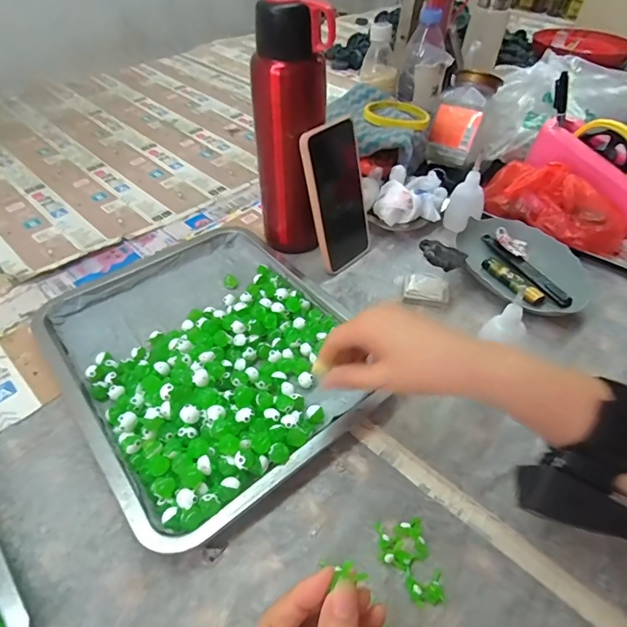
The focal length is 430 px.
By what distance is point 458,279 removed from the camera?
1.673 ft

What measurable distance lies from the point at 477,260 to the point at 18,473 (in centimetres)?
51.9

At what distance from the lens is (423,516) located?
0.329 metres

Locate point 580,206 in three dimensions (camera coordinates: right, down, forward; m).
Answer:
(0.327, -0.131, 0.534)

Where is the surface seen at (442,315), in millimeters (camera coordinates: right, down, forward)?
(142, 2, 478)

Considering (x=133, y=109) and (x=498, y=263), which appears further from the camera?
(x=133, y=109)

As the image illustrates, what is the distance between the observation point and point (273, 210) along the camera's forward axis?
1.714 feet

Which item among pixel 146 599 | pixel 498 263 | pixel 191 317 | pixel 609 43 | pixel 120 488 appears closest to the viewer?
pixel 146 599

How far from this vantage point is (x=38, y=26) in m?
1.889

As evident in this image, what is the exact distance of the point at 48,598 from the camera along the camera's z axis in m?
0.291

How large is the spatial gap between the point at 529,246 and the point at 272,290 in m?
0.316

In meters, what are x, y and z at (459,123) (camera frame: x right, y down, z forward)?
(0.213, -0.276, 0.632)

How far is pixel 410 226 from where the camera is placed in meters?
0.558

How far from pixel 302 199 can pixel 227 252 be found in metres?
0.118

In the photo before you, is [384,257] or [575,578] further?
[384,257]

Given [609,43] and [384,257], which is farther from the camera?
[609,43]

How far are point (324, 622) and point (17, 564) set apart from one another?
0.766 feet

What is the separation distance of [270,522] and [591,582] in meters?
0.227

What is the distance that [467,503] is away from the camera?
13.27 inches

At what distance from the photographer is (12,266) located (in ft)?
1.719

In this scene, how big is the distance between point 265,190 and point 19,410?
1.095 feet

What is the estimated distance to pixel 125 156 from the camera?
0.714 m

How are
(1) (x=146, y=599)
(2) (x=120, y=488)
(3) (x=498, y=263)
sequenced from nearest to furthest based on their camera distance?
(1) (x=146, y=599) < (2) (x=120, y=488) < (3) (x=498, y=263)
